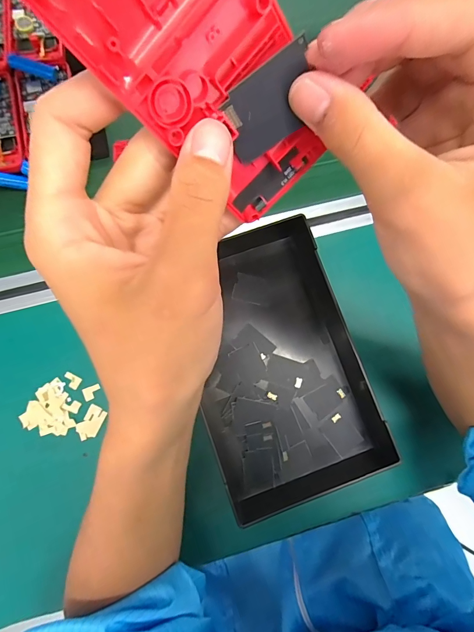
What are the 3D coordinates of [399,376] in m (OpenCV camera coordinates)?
(0.186, 0.070, 0.395)

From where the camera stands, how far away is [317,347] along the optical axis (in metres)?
0.378

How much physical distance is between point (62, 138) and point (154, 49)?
1.76 inches

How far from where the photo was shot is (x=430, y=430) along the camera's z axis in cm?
38.4

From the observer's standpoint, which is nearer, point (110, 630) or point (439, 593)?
point (110, 630)

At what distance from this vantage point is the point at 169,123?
0.131 m

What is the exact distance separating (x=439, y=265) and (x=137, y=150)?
0.135m

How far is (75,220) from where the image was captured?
0.420 ft

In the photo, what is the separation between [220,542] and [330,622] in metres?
0.129

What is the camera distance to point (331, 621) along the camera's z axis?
1.122 ft

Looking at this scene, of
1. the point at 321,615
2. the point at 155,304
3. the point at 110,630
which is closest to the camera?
the point at 155,304

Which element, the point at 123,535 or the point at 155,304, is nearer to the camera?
the point at 155,304

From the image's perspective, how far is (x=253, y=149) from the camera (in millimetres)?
150

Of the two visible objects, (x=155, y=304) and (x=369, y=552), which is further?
(x=369, y=552)

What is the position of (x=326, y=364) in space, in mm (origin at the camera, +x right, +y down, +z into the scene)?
(97, 53, 374)

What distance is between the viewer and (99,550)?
215mm

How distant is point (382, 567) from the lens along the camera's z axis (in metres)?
0.369

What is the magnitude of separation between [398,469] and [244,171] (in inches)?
14.37

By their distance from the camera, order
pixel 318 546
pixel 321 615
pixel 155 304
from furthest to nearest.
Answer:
pixel 318 546, pixel 321 615, pixel 155 304

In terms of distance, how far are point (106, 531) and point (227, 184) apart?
0.205 m

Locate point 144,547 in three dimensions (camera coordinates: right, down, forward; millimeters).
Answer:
(-60, 150, 224)

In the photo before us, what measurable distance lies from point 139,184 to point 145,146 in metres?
0.015

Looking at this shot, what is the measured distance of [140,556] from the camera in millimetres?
225
